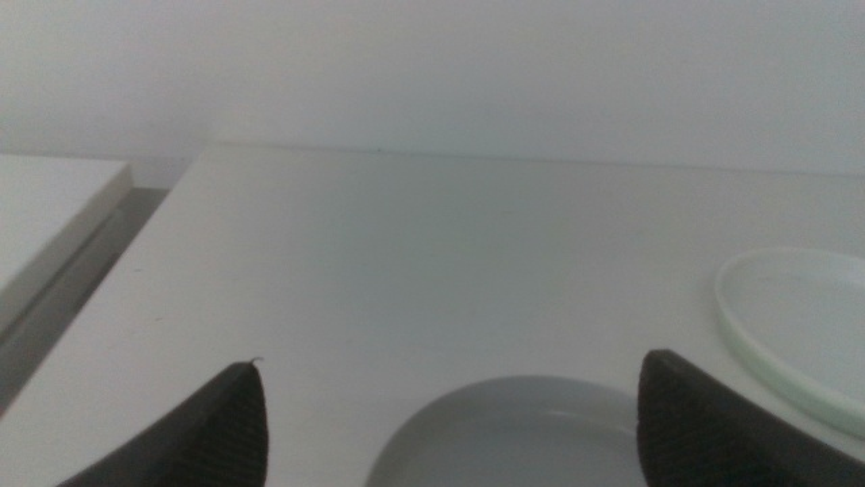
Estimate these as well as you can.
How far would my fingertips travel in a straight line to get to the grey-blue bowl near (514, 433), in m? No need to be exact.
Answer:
Around 0.22m to the grey-blue bowl near (514, 433).
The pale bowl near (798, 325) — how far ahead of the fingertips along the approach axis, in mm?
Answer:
272mm in the pointing direction.
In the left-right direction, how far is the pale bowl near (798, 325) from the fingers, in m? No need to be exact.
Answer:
0.25m right, more or less.
